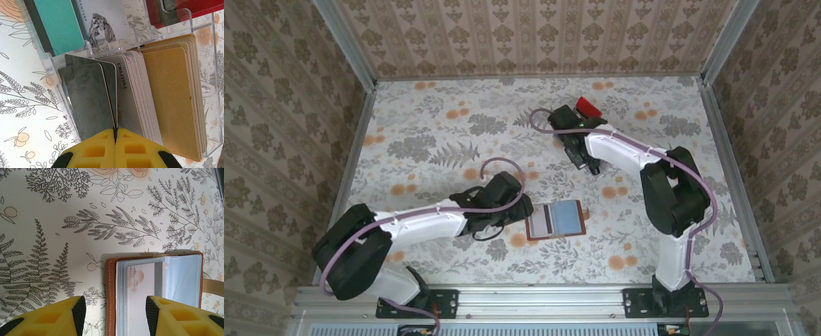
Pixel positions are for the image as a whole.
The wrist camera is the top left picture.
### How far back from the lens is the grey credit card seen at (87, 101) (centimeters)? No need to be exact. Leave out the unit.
11

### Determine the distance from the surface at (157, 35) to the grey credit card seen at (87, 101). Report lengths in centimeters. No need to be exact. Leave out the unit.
15

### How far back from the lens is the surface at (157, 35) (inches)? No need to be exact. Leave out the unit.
8

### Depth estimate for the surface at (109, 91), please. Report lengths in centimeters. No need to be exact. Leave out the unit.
9

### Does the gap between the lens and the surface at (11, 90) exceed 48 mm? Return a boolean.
True

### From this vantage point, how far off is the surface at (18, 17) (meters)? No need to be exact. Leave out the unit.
0.12

